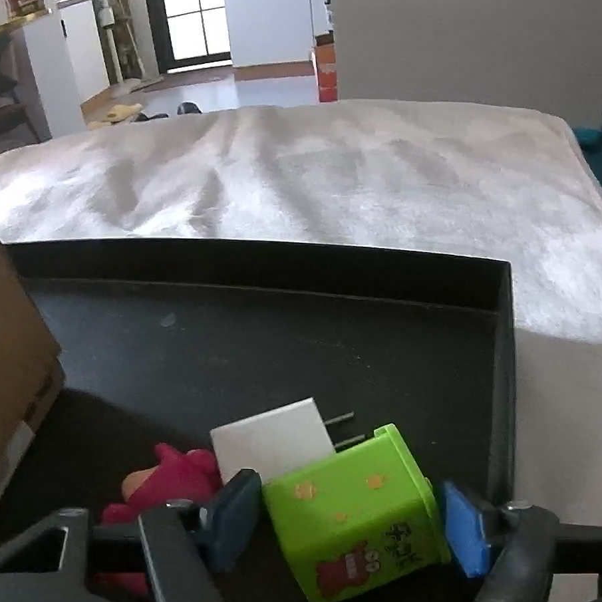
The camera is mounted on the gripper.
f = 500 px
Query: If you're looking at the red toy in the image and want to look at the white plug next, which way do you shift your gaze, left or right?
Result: right
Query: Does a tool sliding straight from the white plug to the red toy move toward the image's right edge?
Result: no
